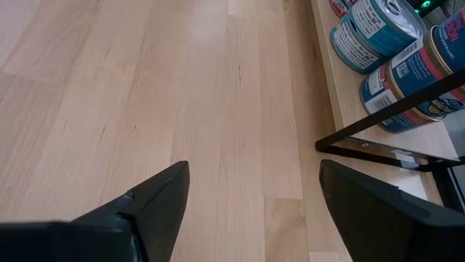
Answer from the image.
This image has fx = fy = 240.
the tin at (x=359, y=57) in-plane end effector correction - 14.0cm right; 3.9cm up.
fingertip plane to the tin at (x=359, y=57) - 19.7cm.
